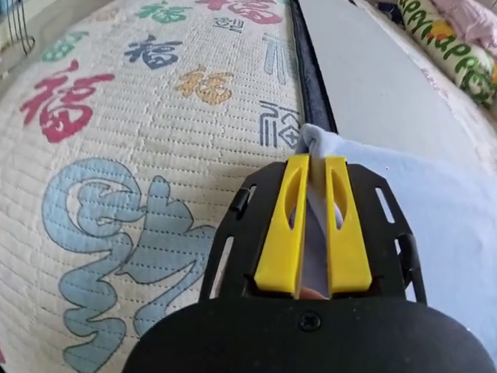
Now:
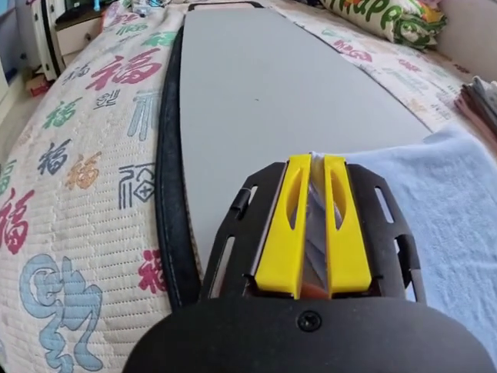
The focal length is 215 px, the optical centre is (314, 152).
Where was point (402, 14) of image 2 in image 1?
[477, 66]
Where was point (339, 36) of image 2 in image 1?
[422, 64]
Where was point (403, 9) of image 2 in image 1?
[479, 63]
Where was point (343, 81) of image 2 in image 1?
[437, 110]
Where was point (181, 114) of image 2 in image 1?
[324, 78]
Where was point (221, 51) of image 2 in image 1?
[341, 35]
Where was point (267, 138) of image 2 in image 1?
[398, 136]
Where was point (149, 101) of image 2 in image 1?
[280, 48]
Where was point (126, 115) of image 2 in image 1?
[258, 50]
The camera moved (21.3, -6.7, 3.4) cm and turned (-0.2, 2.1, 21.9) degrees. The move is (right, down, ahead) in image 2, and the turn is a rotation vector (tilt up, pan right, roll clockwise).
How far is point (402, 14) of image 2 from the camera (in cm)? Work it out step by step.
Match in image 1: (477, 66)
Lens distortion: too large to triangulate
Depth ≈ 125.0 cm
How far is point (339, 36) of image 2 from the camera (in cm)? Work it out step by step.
Match in image 1: (422, 64)
Lens distortion: too large to triangulate
Depth ≈ 108.7 cm
